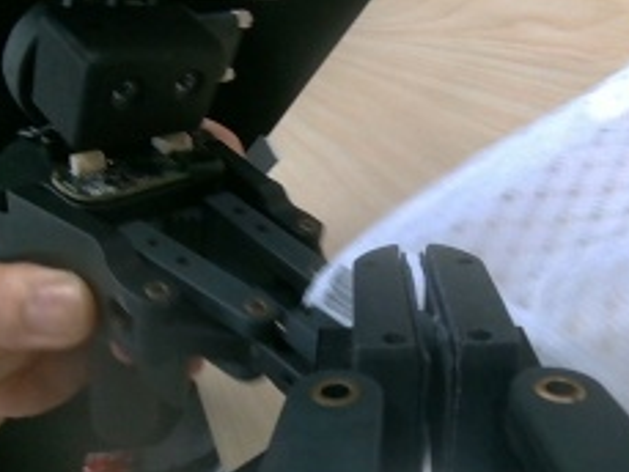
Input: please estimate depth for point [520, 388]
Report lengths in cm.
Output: 6.6
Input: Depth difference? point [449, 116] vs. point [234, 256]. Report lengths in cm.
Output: 11.5
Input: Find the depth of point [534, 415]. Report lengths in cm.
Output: 6.2
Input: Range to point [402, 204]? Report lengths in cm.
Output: 26.6
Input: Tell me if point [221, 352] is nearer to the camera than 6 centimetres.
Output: no
